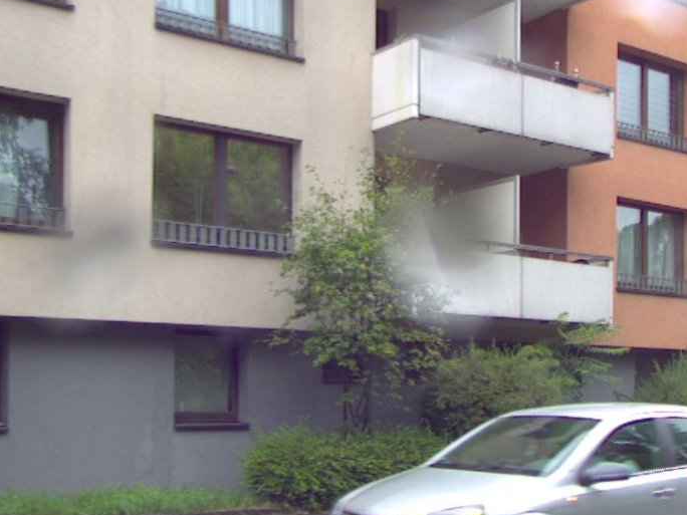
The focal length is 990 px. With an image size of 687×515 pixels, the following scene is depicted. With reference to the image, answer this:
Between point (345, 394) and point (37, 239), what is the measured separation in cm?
546

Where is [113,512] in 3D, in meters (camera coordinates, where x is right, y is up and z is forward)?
(-2.60, -2.76, 10.81)

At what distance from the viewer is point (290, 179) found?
47.7 ft

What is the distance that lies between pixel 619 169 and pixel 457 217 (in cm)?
406

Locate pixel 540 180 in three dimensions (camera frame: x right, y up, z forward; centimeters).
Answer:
(352, 129, 1825)

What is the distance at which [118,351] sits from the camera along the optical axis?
12.9 m

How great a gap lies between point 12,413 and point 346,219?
4.83 m

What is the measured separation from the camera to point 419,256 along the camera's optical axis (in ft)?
42.7

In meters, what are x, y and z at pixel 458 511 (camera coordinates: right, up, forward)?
(0.78, -1.66, 6.66)

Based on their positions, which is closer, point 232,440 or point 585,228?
point 232,440

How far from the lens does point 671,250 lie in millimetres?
20399

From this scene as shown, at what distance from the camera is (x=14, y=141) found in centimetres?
1252

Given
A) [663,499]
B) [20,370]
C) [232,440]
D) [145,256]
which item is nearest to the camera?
[663,499]

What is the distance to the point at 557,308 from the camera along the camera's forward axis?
52.8 ft

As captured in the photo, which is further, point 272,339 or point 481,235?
point 481,235

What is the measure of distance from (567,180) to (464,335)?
3.43m

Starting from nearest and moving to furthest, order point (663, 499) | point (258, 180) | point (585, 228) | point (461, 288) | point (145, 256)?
point (663, 499), point (145, 256), point (461, 288), point (258, 180), point (585, 228)

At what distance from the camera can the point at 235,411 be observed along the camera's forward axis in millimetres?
14120

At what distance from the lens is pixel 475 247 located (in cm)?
1518

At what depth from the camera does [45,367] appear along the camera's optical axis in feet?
40.3

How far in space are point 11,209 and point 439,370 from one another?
6264mm

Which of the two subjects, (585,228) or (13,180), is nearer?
(13,180)

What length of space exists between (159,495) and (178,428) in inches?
81.0
